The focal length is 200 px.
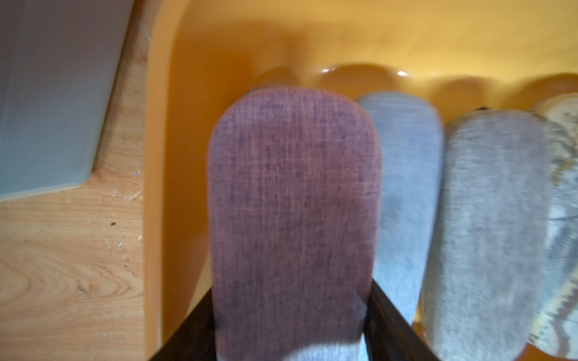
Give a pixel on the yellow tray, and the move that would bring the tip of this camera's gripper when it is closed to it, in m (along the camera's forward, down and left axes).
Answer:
[344, 37], offset (0.013, -0.119, -0.028)

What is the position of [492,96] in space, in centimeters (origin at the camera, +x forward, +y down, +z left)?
(13.3, -4.9, -13.3)

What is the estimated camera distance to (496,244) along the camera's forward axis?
0.111 meters

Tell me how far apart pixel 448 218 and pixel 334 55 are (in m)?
0.110

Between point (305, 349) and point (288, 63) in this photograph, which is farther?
point (288, 63)

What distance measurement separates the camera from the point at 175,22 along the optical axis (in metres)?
0.065

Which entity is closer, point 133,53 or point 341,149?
point 341,149

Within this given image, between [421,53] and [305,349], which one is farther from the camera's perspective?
[421,53]

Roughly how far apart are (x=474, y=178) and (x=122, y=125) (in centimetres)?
21.9

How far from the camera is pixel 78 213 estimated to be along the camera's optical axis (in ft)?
0.473

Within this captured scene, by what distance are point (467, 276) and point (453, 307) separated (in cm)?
2.0

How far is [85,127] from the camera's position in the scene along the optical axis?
0.118 metres

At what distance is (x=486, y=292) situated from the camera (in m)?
0.115

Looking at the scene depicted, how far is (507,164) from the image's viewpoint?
10.7 cm

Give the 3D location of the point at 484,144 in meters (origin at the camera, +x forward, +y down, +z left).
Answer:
(0.108, -0.016, -0.104)

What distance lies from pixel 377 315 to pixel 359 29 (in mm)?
119

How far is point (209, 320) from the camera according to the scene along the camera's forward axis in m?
0.074

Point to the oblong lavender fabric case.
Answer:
[294,187]

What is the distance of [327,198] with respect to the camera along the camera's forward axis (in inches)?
2.62
